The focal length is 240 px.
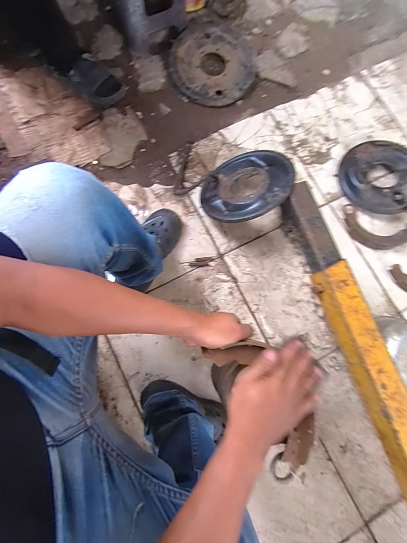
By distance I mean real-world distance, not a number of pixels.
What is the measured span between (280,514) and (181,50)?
56.78 inches

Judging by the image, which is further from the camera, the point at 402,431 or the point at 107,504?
the point at 402,431

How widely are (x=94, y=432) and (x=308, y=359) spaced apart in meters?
0.33

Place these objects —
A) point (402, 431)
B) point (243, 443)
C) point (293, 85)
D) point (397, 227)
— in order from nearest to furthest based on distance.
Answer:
point (243, 443), point (402, 431), point (397, 227), point (293, 85)

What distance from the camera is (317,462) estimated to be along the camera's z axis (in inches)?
25.96

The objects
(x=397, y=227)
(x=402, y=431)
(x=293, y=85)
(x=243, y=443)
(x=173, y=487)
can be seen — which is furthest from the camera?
(x=293, y=85)

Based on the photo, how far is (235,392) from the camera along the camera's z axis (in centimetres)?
33.2

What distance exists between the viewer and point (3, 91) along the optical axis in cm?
79.2

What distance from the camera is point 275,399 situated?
325 millimetres

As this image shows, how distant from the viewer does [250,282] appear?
744 millimetres

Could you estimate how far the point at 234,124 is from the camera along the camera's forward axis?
0.85 meters

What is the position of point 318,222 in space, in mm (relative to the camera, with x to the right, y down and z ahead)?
(288, -122, 612)

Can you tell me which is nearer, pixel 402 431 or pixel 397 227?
pixel 402 431

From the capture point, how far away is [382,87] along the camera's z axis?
889 millimetres

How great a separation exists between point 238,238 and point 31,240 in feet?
1.94

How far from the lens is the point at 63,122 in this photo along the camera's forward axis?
795 millimetres

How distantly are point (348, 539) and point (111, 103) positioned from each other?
4.728 ft

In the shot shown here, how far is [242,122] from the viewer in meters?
0.85

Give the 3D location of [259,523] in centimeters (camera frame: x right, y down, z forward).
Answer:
(14.2, 63.9, 61.8)

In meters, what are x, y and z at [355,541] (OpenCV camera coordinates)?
(0.390, 0.692, 0.625)

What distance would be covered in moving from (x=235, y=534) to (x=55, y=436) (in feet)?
0.79

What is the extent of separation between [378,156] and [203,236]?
0.63 meters

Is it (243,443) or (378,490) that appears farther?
(378,490)
